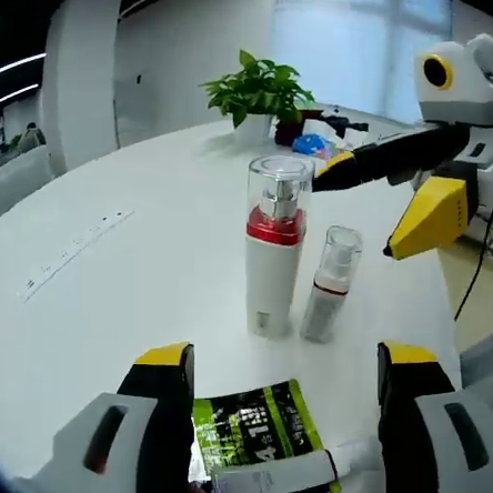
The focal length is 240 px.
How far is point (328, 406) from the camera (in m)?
0.168
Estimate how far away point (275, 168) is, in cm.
13.7
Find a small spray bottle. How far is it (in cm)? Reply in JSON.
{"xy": [342, 245], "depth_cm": 15.6}
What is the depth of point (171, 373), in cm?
7.5
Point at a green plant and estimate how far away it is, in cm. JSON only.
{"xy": [263, 89], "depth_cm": 67.8}
